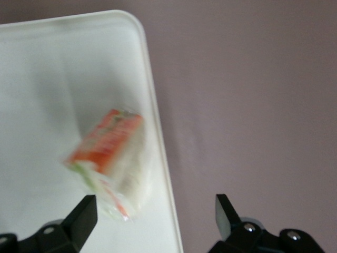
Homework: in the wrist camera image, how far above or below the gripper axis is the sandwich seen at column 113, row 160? Aligning the fingers with the sandwich seen at column 113, row 160, as seen in the wrist camera, takes a vertical move of 1.7 cm up.
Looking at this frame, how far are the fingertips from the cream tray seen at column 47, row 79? Distance from the fingertips to the cream tray seen at column 47, row 79: 21.8 cm.
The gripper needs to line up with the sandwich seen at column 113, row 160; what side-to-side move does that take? Relative to the jaws, the side-to-side position of the sandwich seen at column 113, row 160 is 4.4 cm left.
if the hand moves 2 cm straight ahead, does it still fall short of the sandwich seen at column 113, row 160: Yes
